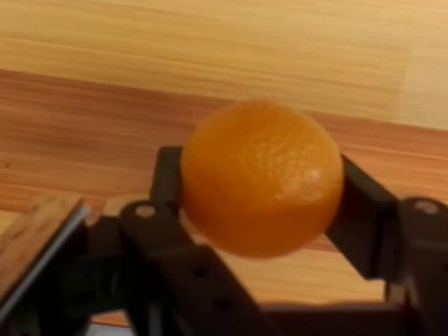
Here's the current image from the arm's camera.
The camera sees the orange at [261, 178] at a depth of 138 mm.
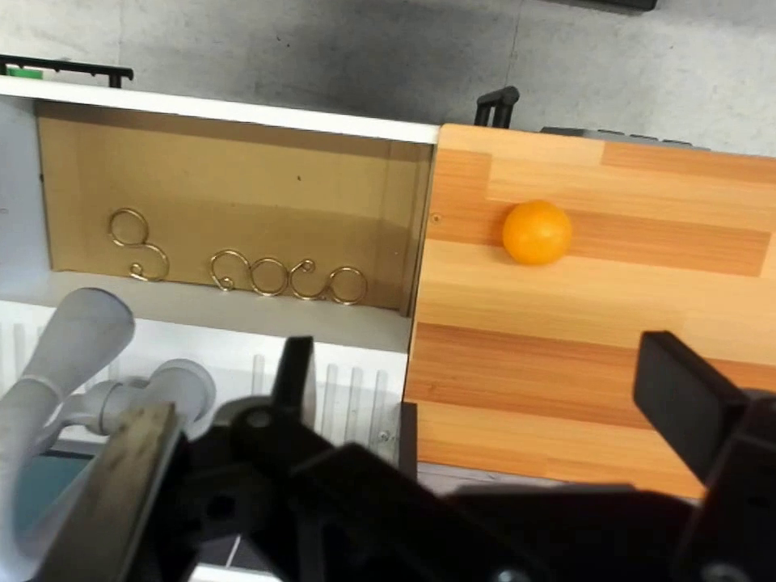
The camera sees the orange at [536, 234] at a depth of 411 mm.
